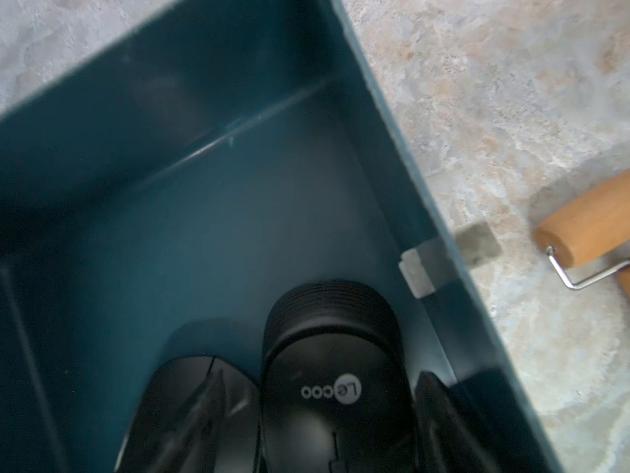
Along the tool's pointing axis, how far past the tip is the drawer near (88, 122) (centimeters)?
4.8 centimeters.

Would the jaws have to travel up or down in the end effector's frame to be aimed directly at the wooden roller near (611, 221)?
Up.

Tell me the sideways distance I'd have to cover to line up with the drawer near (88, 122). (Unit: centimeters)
Left by 9.5 centimeters.

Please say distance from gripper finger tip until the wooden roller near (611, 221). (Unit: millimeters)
164 millimeters.

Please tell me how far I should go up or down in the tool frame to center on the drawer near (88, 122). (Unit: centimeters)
Up by 7.9 centimeters.

